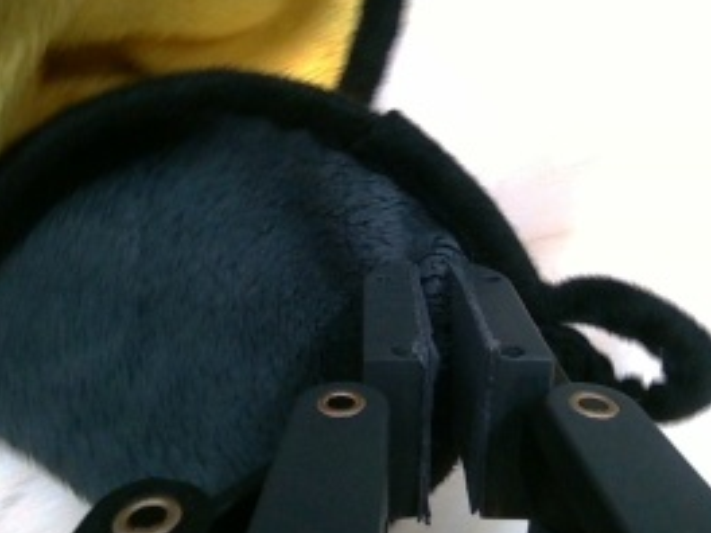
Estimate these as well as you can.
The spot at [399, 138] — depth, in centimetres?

Roughly 12.9 cm.

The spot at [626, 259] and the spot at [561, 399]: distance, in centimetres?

Looks like 8.6 cm.

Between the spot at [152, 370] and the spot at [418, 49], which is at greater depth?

The spot at [418, 49] is farther.

